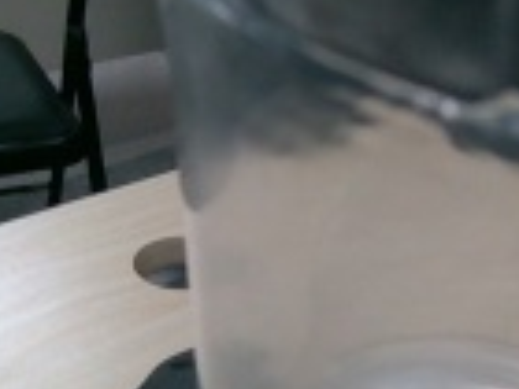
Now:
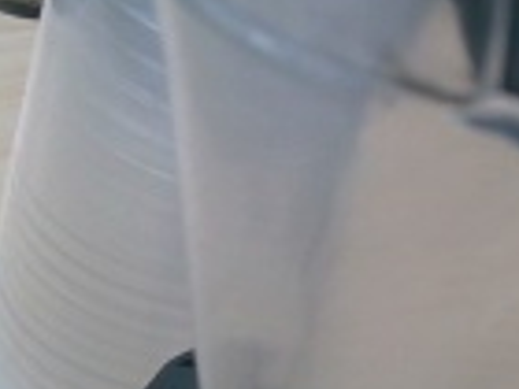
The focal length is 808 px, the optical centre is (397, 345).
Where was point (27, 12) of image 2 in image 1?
[192, 282]
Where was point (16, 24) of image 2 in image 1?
[183, 297]
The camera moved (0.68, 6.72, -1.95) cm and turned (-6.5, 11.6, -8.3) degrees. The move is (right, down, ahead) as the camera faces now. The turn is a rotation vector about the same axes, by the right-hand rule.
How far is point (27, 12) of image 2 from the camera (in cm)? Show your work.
In image 1: (192, 282)
Lens distortion: small
Corrected for the turn = (192, 282) rotated by (6.5, -11.6, 8.3) degrees = (20, 136)
Disparity in y = 136 − 12 = 124 px
Pixels from centre = 136 − 345 = -209 px
Depth = (focal length × move down − pixels from centre × move ahead) ÷ disparity = (808 × 6.72 − (-209) × (-1.95)) ÷ 124 = (5429.76 − 407.55) ÷ 124 = 5022.21 ÷ 124 = 40.5 cm
